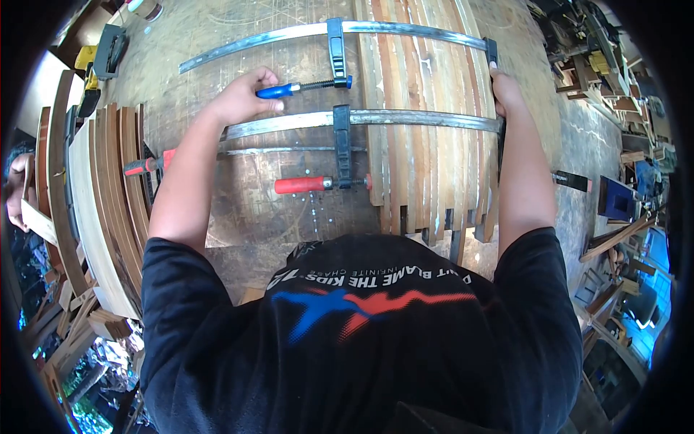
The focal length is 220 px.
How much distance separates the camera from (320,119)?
34.2 centimetres

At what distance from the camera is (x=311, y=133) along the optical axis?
0.443 meters

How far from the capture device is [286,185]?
387mm

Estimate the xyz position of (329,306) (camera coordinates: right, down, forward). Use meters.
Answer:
(-0.013, 0.087, 0.225)

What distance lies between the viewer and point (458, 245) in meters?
0.430

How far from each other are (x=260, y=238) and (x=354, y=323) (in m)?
0.368

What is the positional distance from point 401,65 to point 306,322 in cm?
42.8

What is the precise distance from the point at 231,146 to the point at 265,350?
17.19 inches

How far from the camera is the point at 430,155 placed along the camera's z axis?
0.370 meters

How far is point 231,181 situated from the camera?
463 millimetres

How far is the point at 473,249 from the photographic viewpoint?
1.506 meters

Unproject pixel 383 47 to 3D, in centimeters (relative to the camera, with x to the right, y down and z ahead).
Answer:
(7.6, -32.4, 31.0)

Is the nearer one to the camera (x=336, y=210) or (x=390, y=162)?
(x=390, y=162)

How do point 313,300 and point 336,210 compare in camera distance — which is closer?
point 313,300

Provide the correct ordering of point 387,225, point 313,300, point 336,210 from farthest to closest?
point 336,210 → point 387,225 → point 313,300

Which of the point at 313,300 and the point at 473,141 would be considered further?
the point at 473,141

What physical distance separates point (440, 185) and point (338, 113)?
22.7 cm

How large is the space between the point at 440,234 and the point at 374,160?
19.6cm

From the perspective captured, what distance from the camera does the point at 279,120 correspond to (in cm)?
34.4

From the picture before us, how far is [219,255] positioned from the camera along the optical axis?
143.3 cm

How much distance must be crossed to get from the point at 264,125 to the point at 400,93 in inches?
9.65

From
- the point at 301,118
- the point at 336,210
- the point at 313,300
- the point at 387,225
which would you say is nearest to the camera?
the point at 313,300

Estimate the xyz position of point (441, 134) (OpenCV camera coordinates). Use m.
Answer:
(0.183, -0.166, 0.358)
